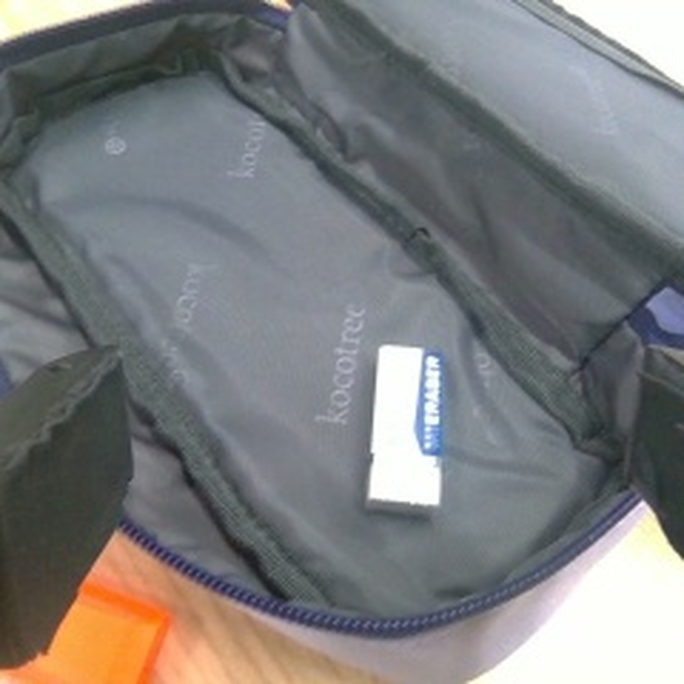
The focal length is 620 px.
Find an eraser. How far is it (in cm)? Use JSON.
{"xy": [406, 426], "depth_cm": 15.8}
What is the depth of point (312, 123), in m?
0.22
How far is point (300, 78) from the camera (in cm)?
21.9
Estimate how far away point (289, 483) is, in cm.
15.7
